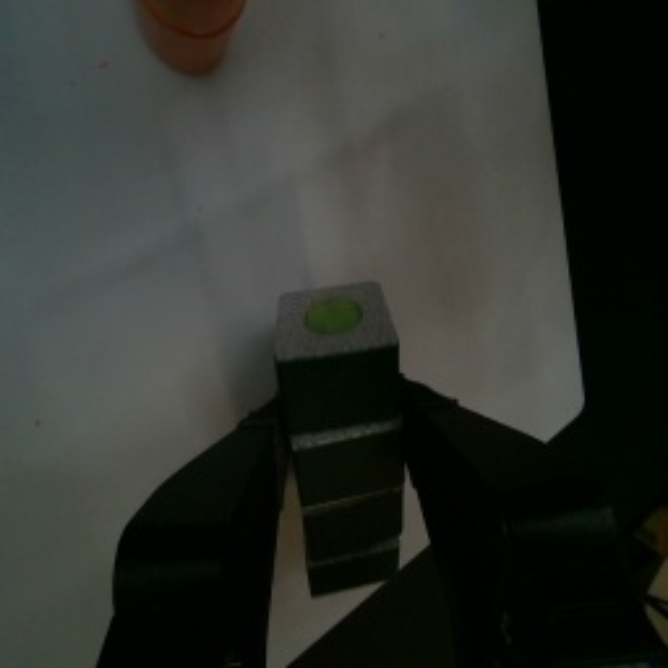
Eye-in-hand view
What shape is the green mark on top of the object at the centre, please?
Round, like a circle
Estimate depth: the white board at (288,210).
around 19cm
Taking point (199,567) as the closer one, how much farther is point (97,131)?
around 9cm
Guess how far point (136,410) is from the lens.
around 18cm
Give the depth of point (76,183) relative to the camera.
around 16cm
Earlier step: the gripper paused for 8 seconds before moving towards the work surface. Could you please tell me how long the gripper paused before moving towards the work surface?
The gripper paused for 8 seconds.
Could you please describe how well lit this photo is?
The photo is quite dim, with large parts in deep shadow.
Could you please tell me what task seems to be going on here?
The gripper seems to be picking up or placing a stack of blocks.
